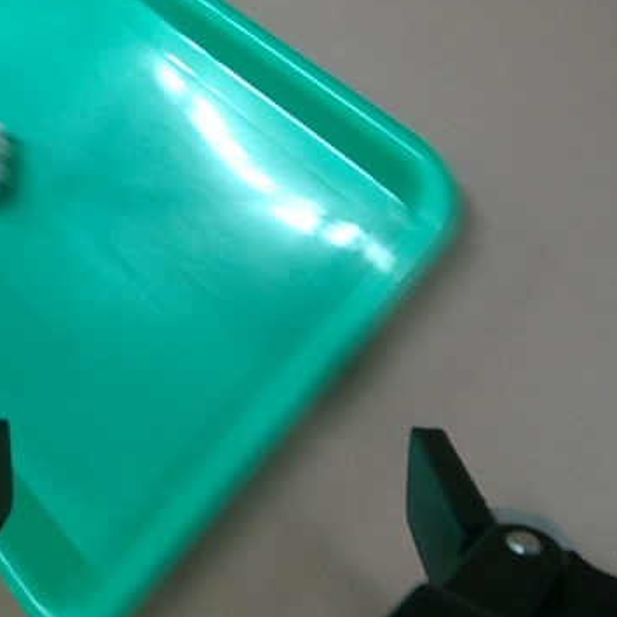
Query: Give the along-axis distance from the fingertip plane to the green tray at <387, 143>. (Unit: meters)
Result: 0.117
